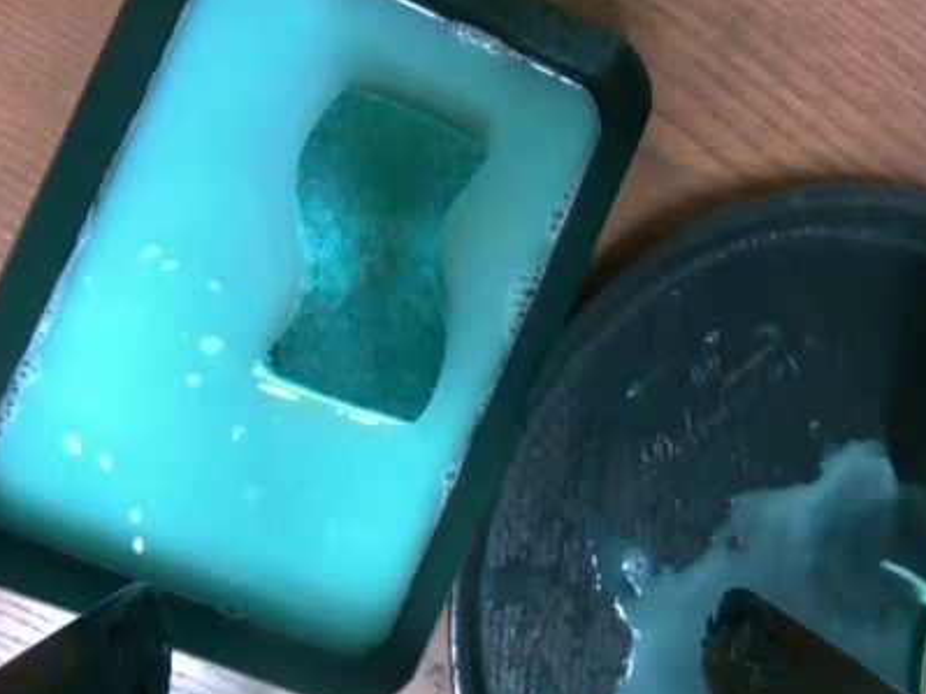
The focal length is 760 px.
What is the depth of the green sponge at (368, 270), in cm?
28.7
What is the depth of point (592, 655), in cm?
32.4
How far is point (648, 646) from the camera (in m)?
0.328
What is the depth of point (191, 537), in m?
0.297
